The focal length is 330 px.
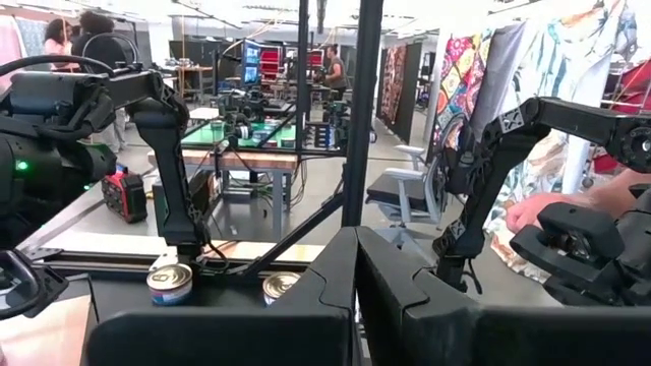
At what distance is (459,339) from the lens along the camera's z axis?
0.041 m

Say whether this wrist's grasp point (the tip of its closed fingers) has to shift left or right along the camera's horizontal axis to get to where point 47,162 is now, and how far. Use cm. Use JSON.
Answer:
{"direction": "left", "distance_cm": 26.3}

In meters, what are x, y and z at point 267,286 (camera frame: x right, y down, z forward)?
(-0.127, 0.210, 0.688)

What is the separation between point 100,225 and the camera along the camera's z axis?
2767 millimetres

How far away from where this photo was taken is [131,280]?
0.735 metres

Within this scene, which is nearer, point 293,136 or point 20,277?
point 20,277

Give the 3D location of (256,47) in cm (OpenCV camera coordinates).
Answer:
(-67.6, -132.2, 313.2)

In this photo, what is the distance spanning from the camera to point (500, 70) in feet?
10.151

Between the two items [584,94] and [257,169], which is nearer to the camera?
[257,169]

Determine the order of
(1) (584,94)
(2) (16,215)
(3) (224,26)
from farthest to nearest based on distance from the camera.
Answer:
(3) (224,26) > (1) (584,94) > (2) (16,215)

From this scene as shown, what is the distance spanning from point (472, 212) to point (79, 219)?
3.283 m

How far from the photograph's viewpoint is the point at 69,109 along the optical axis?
30.6 centimetres

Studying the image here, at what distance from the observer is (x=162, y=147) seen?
568mm

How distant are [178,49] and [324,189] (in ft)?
10.892

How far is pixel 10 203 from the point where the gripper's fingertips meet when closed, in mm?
318

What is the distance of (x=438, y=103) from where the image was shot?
4.515m

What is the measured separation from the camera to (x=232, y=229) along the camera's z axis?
8.719ft

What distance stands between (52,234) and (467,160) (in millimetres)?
3154

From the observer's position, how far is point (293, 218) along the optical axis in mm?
2933

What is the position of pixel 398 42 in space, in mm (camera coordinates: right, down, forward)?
(1232, -2507, 5728)

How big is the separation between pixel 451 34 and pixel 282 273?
4.585 meters

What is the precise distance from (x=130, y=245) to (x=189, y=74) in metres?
4.842

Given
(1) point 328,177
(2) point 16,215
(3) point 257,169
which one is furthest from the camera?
(1) point 328,177

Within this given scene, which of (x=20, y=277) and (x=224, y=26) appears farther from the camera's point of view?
(x=224, y=26)

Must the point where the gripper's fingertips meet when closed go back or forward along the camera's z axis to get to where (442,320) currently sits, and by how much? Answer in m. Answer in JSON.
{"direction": "back", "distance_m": 0.063}

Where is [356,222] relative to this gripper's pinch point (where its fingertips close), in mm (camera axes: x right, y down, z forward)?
(51, 58, 589)

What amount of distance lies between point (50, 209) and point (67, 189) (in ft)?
0.075
